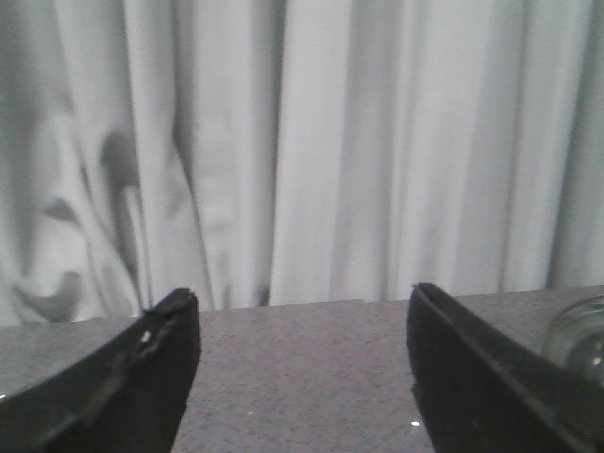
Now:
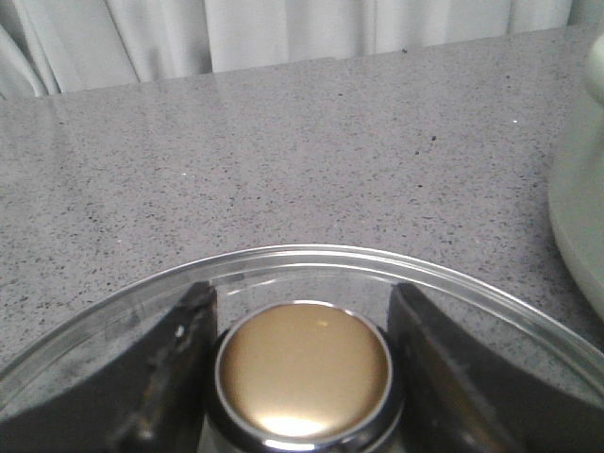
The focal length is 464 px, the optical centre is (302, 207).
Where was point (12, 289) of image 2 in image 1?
out of view
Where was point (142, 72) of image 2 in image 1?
[217, 302]
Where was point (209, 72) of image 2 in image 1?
[268, 305]
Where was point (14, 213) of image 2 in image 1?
hidden
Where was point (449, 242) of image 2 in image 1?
out of view
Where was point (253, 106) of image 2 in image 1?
[302, 344]
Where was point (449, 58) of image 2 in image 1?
hidden
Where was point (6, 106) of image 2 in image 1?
[113, 323]
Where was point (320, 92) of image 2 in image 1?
[353, 335]
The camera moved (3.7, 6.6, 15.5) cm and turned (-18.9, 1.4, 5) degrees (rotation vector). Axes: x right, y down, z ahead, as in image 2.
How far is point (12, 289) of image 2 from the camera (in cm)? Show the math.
Same point in image 1: out of view, so can't triangulate
Depth by eye ≈ 24.5 cm
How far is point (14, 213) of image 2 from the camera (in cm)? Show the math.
Same point in image 1: hidden, so can't triangulate
Depth by eye ≈ 30.3 cm
